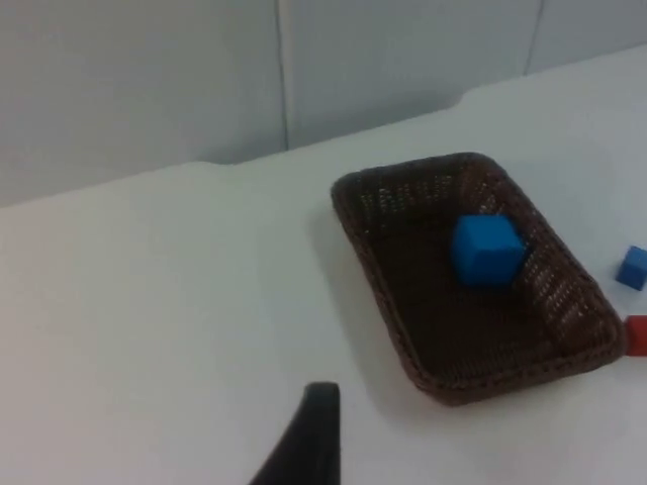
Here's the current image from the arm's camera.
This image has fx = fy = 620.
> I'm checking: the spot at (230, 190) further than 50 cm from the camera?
Yep.
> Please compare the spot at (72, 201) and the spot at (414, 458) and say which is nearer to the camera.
The spot at (414, 458).
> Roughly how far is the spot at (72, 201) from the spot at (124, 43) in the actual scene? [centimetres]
19.8 cm.
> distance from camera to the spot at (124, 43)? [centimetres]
66.5 cm.
